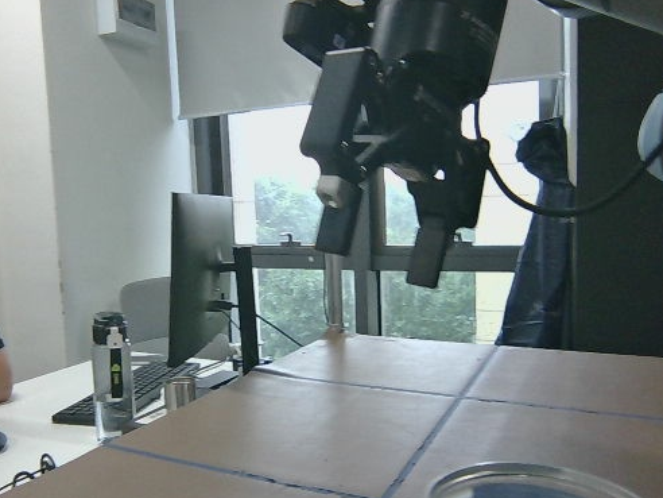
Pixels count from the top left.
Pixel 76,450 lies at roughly 1.057 meters from the camera.
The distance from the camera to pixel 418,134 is 0.389 meters.
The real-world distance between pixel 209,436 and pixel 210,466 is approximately 0.103 meters.
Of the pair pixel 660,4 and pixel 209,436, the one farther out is pixel 209,436.
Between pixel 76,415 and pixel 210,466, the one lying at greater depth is pixel 76,415.
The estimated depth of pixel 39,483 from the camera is 0.718 meters.
